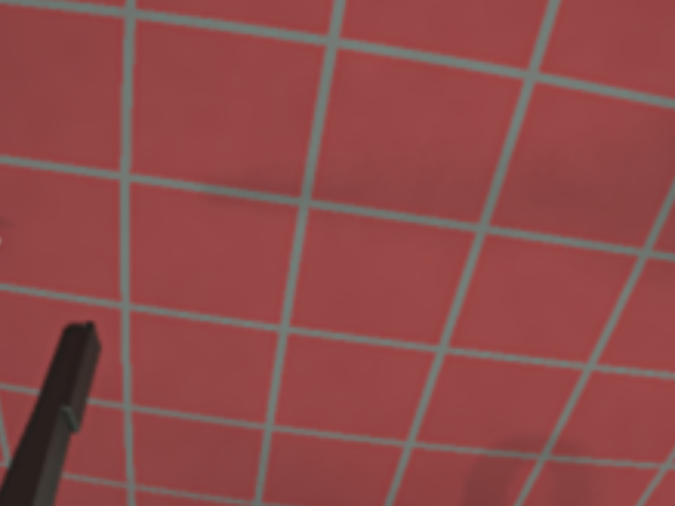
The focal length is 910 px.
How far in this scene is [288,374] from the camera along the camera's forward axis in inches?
7.50

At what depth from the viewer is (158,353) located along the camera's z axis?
18.8 centimetres

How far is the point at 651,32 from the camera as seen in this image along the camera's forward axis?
0.135m

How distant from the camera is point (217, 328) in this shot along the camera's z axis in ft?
0.598

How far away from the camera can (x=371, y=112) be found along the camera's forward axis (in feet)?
0.485

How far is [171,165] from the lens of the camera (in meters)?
0.156

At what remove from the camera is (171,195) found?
0.161 m

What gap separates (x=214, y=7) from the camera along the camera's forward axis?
136 millimetres

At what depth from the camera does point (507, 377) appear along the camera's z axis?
0.189 meters
